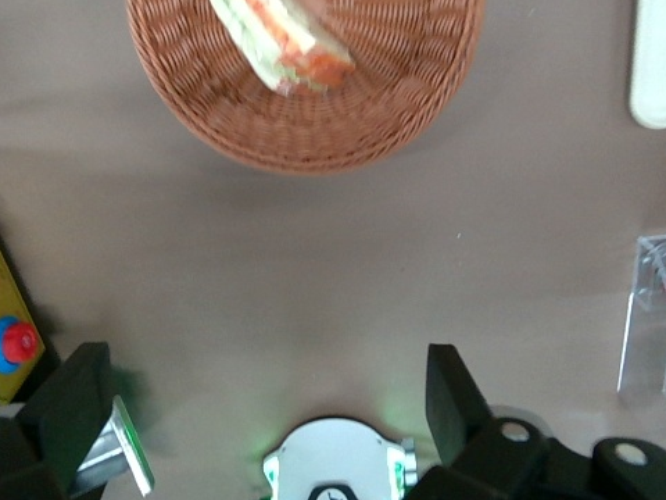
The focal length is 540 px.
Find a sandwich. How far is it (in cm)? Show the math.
Location: (279, 20)
Edge pixels: (241, 52), (292, 0)
Span in pixels = √((292 - 241)² + (52 - 0)²) = 73 px
Physical span ≈ 5.5 cm
Distance from the camera = focal length · physical span / span in pixels = 540 · 5.5 / 73 = 40.7 cm
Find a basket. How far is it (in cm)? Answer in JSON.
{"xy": [419, 75], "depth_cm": 48.5}
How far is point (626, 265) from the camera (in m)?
0.597
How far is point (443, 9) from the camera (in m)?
0.461
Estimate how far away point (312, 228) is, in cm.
58.3
